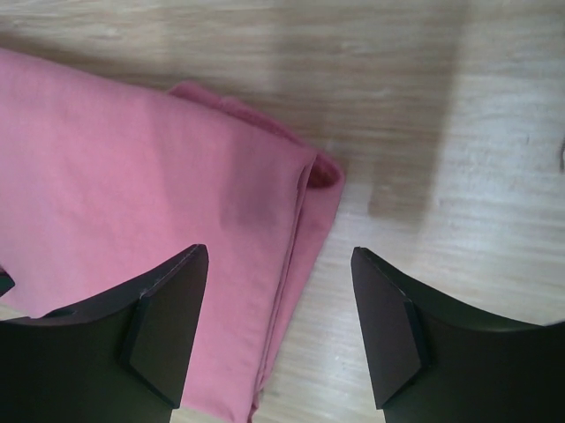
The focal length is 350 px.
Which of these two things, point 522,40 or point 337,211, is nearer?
point 522,40

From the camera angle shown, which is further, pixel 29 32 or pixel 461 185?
pixel 29 32

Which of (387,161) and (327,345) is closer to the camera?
(387,161)

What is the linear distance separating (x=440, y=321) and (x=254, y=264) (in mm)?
112

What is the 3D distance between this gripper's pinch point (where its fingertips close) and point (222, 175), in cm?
4.2

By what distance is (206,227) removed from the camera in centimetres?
17.0

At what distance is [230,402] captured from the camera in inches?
9.11

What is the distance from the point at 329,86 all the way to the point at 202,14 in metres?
0.06

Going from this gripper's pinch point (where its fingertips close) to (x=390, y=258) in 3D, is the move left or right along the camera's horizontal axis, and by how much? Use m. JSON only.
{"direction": "right", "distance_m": 0.056}

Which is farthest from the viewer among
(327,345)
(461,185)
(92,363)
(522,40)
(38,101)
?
(327,345)

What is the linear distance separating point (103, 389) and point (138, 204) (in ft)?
0.40

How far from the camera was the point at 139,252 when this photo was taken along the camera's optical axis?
193 mm

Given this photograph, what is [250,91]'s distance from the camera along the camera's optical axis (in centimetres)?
15.8

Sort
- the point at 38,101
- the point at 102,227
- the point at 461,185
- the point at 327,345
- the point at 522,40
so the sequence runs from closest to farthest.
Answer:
the point at 522,40
the point at 461,185
the point at 38,101
the point at 102,227
the point at 327,345

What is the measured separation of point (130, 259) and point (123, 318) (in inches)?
5.34

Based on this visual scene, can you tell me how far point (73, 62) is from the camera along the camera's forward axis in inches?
7.20

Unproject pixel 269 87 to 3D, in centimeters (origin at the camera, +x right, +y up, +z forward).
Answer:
(-0.6, 5.5, 15.4)

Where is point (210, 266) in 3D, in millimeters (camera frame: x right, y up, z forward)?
(-38, -29, 181)

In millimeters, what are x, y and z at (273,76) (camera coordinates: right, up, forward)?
(-5, 59, 152)

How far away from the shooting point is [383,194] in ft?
0.52

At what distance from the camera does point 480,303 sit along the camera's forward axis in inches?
6.58

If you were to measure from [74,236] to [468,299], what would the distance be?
0.22 m

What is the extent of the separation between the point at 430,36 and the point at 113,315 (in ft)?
0.45

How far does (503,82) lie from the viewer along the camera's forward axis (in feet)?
0.41

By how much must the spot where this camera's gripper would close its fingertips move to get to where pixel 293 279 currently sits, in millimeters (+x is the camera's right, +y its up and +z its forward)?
(8, -18, 32)

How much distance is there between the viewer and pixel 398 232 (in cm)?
16.5

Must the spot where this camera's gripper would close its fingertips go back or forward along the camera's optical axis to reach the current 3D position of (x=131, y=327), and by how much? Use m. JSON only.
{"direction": "back", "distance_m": 0.072}
